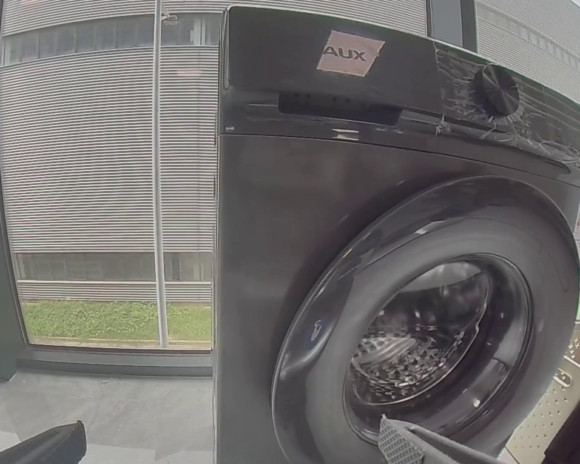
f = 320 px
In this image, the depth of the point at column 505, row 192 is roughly 31.2 cm.
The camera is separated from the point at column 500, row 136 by 32.5 cm.
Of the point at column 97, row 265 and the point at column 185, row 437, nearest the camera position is the point at column 185, row 437.
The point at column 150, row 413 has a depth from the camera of 74.2 cm.
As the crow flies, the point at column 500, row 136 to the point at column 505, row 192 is 6.5 cm.
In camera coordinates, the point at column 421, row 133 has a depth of 30.5 cm.
